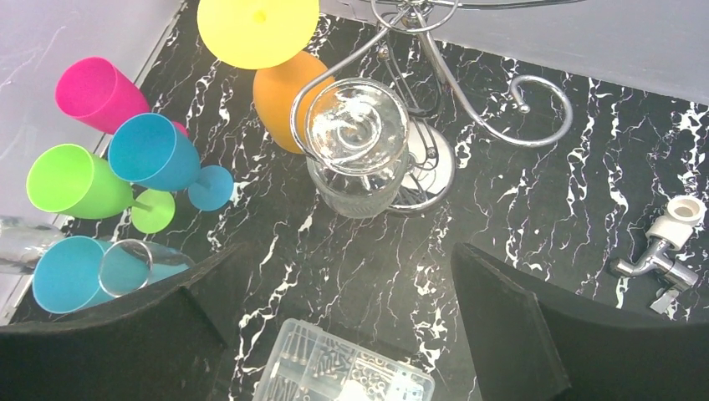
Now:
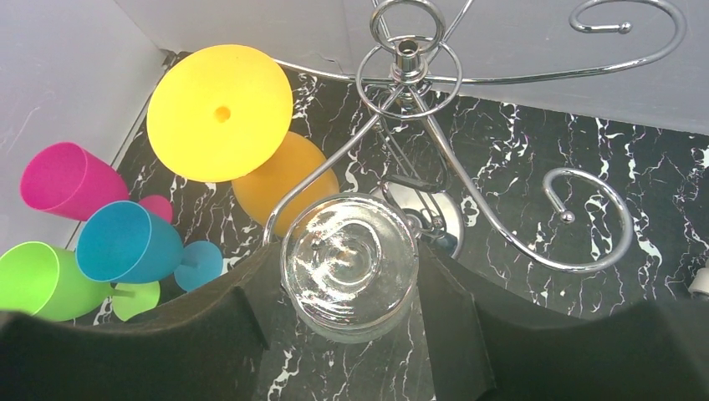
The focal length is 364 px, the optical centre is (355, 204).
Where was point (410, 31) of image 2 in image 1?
out of view
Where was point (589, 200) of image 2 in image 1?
[572, 152]
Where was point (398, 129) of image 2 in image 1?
[404, 74]
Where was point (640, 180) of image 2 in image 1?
[621, 137]
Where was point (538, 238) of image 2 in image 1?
[521, 182]
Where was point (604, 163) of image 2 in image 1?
[590, 120]
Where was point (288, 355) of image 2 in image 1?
[289, 269]
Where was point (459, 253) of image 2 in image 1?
[448, 191]
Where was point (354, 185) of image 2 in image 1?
hidden
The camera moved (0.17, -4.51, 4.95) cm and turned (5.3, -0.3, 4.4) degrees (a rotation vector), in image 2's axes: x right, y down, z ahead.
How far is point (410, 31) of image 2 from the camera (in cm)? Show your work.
Match in image 1: out of view, so can't triangulate
Depth ≈ 47.5 cm
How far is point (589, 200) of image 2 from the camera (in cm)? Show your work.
Match in image 1: (572, 152)
Lens distortion: small
With the camera's turn undone = (572, 152) rotated by (-5.3, 0.3, -4.4) degrees = (569, 169)
Shift in y = 169 − 200 = -31 px
Pixels from centre = 169 − 204 = -35 px
Depth = (focal length × move down − pixels from centre × move ahead) / shift = (364 × (-4.51) − (-35) × 4.95) / (-31) = (-1641.64 − (-173.25)) / (-31) = -1468.39 / (-31) = 47.4 cm
